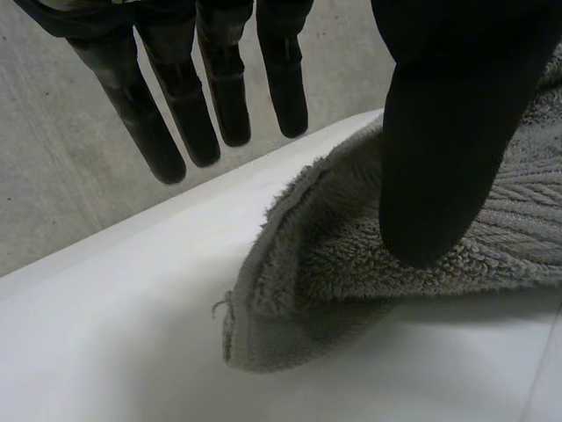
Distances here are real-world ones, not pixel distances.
(1) What's the distance between point [14, 166] and point [83, 140]?
Solution: About 9.3 centimetres apart.
(2) Of point [89, 277] and point [313, 56], which one is farther from the camera?
Solution: Point [313, 56].
(3) How far apart are point [127, 200] and point [230, 233] in real space, point to point?
Solution: 32.3 centimetres or so.
(4) How far away from the viewer does point [127, 200] sit?
Solution: 54.2 centimetres.
(5) What's the length of the vector from point [89, 277] to point [313, 56]?
Solution: It's about 71.2 centimetres.
(6) From the viewpoint of this shot, is point [230, 233] under 10 centimetres away? Yes or no?
Solution: No
(7) is the camera less than 90 centimetres away from point [33, 52]
Yes or no?
Solution: Yes
